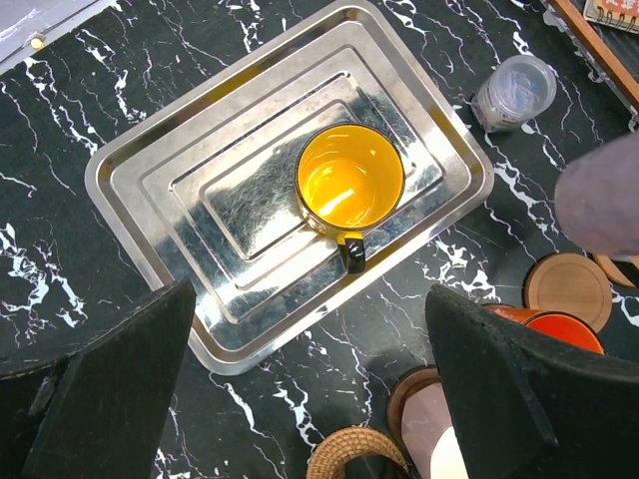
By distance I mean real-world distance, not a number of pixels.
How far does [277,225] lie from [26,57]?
310 mm

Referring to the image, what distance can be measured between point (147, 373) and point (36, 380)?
0.149 feet

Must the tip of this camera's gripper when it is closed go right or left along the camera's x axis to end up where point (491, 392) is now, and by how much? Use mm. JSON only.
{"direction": "right", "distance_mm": 45}

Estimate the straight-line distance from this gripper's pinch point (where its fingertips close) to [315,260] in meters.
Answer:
0.24

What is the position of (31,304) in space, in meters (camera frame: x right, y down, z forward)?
(-0.271, 0.061, 0.374)

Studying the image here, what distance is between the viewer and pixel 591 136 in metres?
0.42

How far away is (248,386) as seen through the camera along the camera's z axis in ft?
1.24

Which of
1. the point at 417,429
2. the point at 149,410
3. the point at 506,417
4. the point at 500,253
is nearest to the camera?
the point at 506,417

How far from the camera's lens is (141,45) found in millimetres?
404

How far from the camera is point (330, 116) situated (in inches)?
15.92

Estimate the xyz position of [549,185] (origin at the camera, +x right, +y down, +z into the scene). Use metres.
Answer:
(0.250, -0.060, 0.409)

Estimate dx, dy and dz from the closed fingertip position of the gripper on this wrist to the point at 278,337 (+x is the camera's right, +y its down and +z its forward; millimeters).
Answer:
(-31, 72, 225)

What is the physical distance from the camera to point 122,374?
9.6 cm

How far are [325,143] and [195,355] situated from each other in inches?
9.21

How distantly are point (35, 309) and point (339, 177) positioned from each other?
12.69 inches

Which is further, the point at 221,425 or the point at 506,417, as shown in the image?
the point at 221,425

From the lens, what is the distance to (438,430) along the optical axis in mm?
276

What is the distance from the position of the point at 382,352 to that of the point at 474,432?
0.29 metres

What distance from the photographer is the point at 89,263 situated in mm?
380

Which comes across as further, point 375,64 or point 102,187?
point 375,64

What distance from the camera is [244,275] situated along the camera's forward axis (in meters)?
0.39

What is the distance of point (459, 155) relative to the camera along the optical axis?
1.331 ft

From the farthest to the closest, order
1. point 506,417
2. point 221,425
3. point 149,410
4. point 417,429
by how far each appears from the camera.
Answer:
point 221,425 > point 417,429 > point 149,410 > point 506,417

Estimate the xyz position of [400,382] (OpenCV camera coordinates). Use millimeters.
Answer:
(86, 136, 377)

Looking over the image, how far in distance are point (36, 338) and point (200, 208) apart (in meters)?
0.20

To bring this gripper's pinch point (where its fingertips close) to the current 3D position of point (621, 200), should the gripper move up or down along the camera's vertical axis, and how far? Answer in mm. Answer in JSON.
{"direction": "up", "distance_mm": 46}
